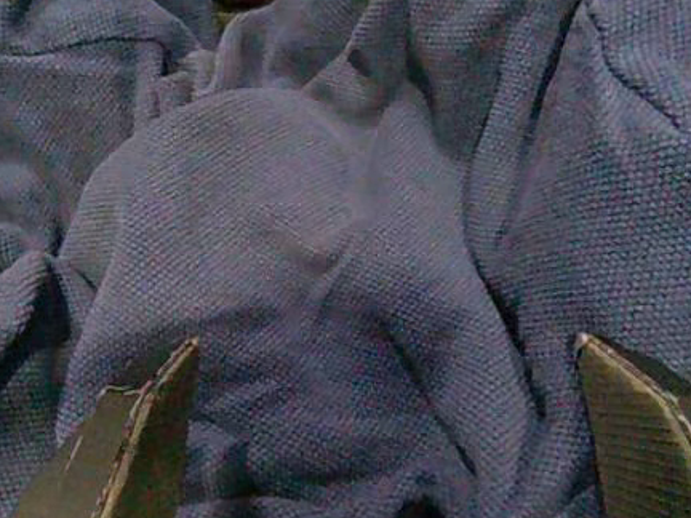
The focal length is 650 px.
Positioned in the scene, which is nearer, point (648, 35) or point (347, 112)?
point (648, 35)

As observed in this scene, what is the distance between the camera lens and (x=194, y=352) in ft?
0.340

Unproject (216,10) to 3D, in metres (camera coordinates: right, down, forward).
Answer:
(-0.037, -0.072, 0.188)

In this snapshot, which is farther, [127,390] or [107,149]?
[107,149]

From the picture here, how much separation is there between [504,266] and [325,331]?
0.039 meters

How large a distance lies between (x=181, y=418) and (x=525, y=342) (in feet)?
0.212

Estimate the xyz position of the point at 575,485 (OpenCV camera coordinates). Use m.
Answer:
(0.039, 0.039, 0.112)

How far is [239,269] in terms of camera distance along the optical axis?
0.141 metres

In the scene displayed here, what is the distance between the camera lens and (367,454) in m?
0.127

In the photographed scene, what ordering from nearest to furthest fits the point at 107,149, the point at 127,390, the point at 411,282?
the point at 127,390
the point at 411,282
the point at 107,149

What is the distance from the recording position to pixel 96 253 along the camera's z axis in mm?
137

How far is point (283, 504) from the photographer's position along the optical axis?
0.418 ft

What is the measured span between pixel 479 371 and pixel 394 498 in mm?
30

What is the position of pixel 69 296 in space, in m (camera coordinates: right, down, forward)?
(-0.059, 0.008, 0.137)

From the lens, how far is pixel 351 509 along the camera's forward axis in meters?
0.125

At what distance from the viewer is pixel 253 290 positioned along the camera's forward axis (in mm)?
140

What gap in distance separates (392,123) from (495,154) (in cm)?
3.4

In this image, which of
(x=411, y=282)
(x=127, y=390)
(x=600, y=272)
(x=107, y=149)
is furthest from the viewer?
(x=107, y=149)

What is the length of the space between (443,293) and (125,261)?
0.066 metres

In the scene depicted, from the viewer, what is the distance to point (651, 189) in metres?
0.102

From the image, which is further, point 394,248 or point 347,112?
point 347,112

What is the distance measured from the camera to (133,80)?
16.2cm

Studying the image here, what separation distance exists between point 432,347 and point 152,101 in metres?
0.092
